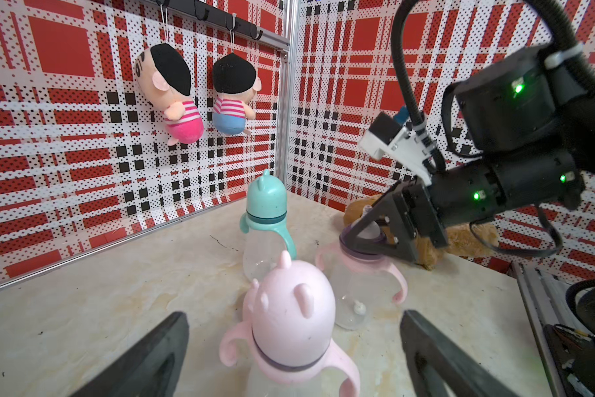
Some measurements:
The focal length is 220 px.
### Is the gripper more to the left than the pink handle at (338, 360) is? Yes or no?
yes

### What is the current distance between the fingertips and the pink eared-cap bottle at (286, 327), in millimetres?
Approximately 70 mm.

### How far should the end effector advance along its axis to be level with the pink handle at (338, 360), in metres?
Approximately 0.044 m.

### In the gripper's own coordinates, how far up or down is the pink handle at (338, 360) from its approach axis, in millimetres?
Down: 108 mm.

